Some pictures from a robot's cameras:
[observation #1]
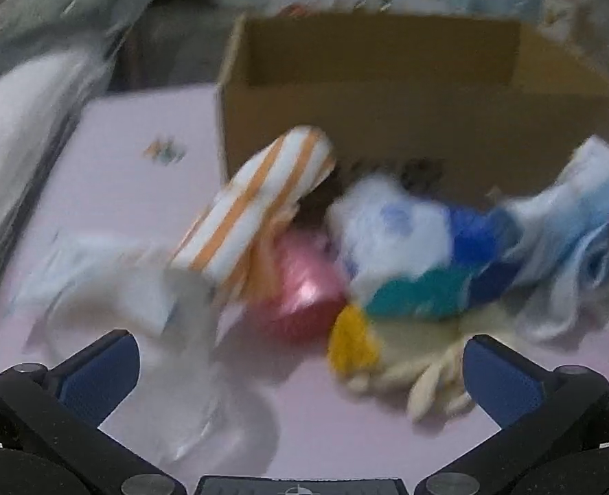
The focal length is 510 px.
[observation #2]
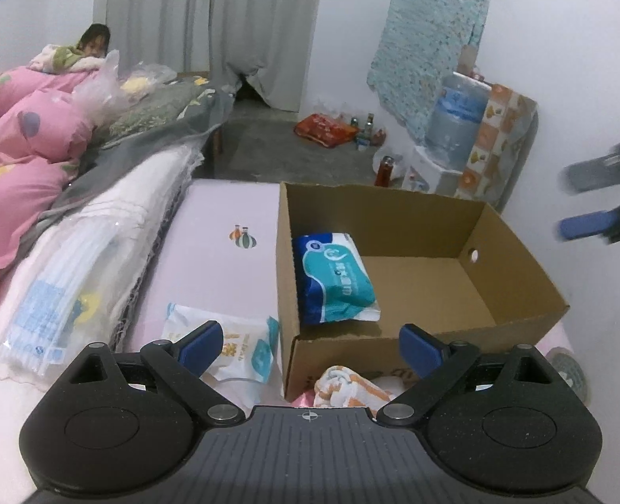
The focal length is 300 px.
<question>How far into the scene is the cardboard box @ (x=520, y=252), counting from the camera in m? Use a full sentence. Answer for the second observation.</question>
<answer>Judging by eye, the cardboard box @ (x=520, y=252) is 0.315 meters from the camera.</answer>
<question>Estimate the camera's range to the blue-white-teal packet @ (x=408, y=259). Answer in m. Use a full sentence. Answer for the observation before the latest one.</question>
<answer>The blue-white-teal packet @ (x=408, y=259) lies at roughly 0.237 meters from the camera.</answer>
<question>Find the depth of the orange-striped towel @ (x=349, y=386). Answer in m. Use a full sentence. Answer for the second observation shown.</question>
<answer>The depth at the orange-striped towel @ (x=349, y=386) is 0.167 meters.</answer>
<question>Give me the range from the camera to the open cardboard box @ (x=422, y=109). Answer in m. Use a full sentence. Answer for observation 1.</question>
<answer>From where the picture was taken, the open cardboard box @ (x=422, y=109) is about 0.323 meters away.</answer>
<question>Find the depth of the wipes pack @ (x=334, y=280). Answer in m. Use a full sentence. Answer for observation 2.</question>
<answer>Looking through the camera, the wipes pack @ (x=334, y=280) is about 0.300 meters away.</answer>
